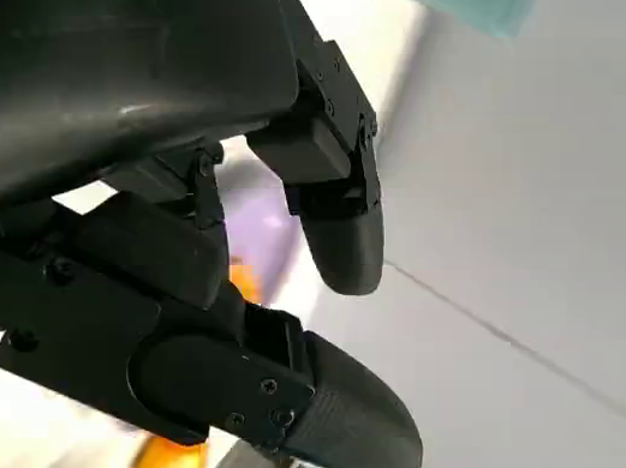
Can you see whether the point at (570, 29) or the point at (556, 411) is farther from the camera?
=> the point at (556, 411)
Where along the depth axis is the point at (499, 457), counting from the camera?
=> 55.8 centimeters
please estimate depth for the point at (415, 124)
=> 48.7 centimeters
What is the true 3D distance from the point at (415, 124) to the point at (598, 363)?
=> 29.5 centimeters
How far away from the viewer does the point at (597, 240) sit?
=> 42.2 centimeters
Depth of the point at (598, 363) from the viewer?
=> 45.7 centimeters
